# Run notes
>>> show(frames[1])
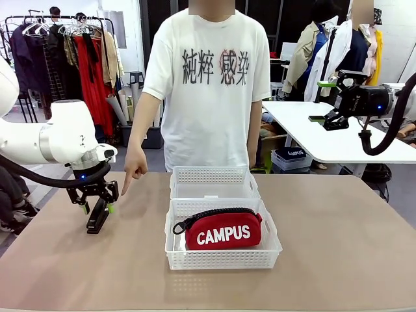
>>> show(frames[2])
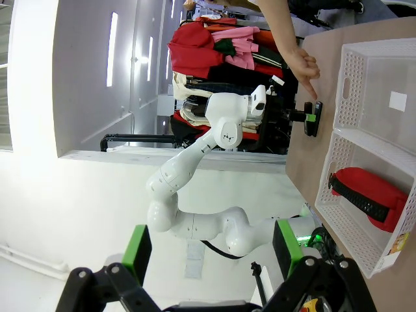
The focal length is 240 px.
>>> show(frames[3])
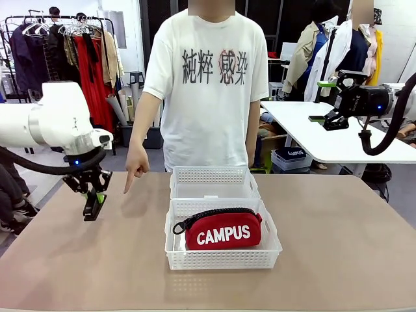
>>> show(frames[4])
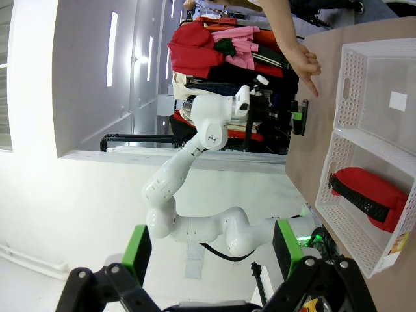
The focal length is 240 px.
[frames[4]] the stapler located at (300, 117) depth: 74 centimeters
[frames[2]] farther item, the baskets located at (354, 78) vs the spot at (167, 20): the spot at (167, 20)
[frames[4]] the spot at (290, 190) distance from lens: 189 centimeters
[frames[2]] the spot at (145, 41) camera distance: 402 centimeters
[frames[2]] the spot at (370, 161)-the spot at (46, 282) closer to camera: the spot at (370, 161)
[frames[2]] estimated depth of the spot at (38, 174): 193 centimeters
